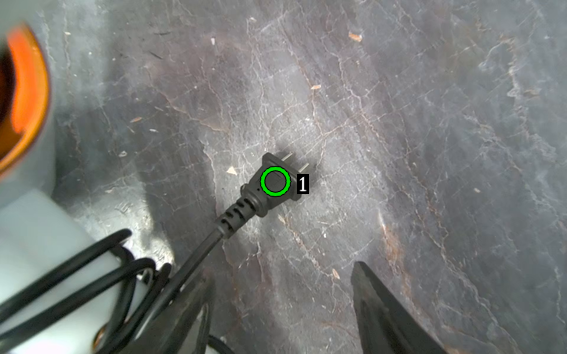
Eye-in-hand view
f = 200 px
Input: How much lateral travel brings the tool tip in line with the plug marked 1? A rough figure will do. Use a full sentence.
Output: To line the gripper up with the plug marked 1, it needs to move 3 mm to the left.
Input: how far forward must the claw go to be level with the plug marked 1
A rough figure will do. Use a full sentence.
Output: Projected onto the approach axis, the distance from the fingertips to the plug marked 1 comes to 35 mm.
